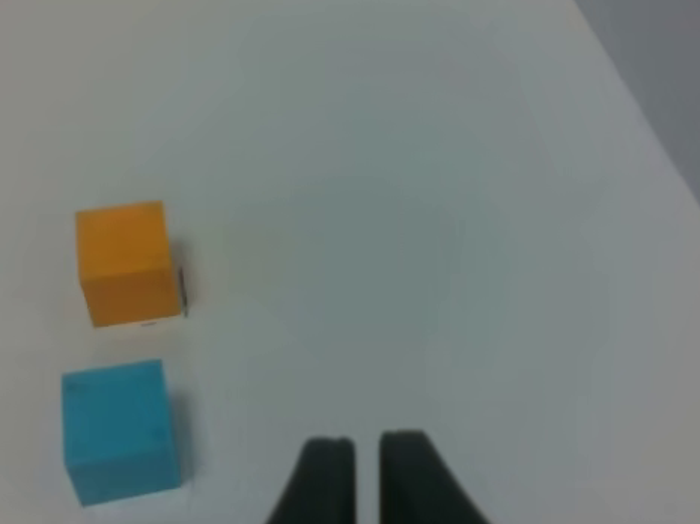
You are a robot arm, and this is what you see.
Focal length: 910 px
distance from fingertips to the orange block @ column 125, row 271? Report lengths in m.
About 0.305 m straight-line.
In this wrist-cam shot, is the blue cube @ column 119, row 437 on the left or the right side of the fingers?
That's left.
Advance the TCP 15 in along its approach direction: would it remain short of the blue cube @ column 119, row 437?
No
